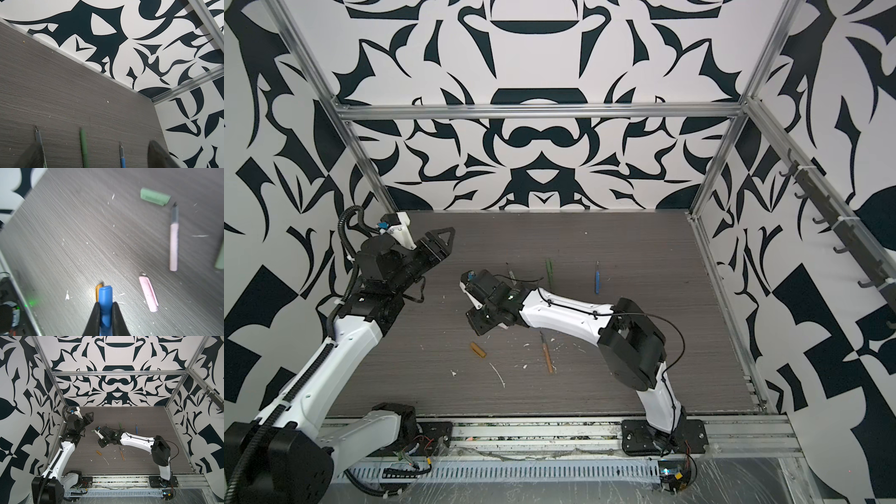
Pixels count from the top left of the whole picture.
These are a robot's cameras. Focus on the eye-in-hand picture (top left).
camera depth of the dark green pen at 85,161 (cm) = 44.7
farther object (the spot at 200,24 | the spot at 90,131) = spot at 200,24
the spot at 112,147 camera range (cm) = 55.8
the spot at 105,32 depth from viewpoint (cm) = 55.9
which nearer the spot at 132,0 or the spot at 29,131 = spot at 29,131
